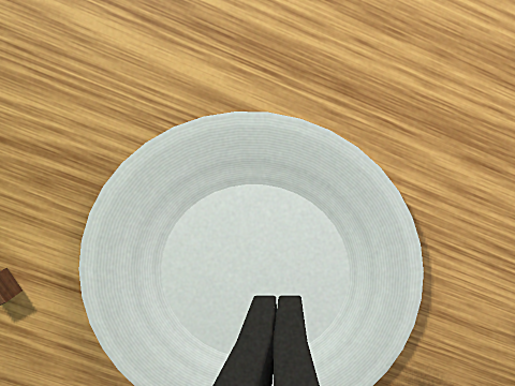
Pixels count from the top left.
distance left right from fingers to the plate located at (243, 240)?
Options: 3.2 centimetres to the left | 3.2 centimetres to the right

3.2 centimetres to the left

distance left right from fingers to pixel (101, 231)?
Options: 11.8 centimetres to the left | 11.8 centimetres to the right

11.8 centimetres to the left

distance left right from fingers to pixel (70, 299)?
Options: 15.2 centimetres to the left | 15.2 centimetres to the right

15.2 centimetres to the left

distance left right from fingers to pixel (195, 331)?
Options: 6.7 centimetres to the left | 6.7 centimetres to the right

6.7 centimetres to the left

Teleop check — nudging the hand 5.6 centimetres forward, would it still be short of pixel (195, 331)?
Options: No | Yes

Yes

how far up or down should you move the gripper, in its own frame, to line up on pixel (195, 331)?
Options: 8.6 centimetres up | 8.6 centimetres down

8.6 centimetres down

